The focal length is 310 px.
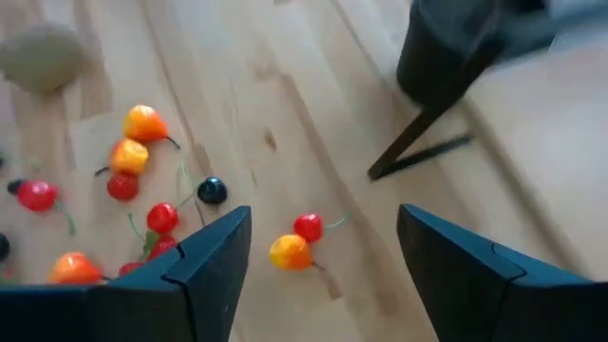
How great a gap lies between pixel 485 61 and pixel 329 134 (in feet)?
0.584

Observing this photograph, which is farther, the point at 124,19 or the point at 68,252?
the point at 124,19

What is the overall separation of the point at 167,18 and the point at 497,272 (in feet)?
1.276

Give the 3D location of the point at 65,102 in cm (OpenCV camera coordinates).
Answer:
(-22.9, -6.5, 29.7)

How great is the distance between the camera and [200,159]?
0.289 m

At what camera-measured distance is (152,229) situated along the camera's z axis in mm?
248

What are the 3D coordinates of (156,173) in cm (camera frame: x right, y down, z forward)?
(-13.2, 0.3, 28.0)

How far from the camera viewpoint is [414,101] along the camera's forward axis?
33.3 cm

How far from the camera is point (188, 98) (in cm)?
31.0

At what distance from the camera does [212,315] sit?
7.2cm

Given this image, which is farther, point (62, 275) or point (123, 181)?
point (123, 181)

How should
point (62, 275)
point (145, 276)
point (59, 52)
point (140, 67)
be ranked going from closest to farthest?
point (145, 276), point (62, 275), point (59, 52), point (140, 67)

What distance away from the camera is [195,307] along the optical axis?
0.209 feet

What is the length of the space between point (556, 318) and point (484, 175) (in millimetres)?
299

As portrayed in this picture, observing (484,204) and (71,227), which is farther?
(484,204)

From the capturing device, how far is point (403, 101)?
1.090 ft

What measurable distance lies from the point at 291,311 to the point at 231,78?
0.231 m

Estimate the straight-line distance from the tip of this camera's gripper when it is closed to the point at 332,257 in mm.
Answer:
169

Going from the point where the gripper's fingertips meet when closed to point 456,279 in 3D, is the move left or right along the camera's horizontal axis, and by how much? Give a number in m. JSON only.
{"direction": "right", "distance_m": 0.026}

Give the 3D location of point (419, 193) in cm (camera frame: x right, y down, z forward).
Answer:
(11.2, 2.2, 29.6)

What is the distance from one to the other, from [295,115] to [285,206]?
0.095 m

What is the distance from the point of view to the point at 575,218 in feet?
0.462

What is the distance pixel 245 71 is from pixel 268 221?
0.529ft

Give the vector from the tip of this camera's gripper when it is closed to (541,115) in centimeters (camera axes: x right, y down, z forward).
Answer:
(11.4, -4.7, 5.0)

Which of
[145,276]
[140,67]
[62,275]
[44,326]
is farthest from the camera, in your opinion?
[140,67]

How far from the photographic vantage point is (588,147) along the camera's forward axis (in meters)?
0.155

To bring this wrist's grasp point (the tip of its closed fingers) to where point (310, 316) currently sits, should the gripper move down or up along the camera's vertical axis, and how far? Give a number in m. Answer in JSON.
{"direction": "down", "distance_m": 0.100}
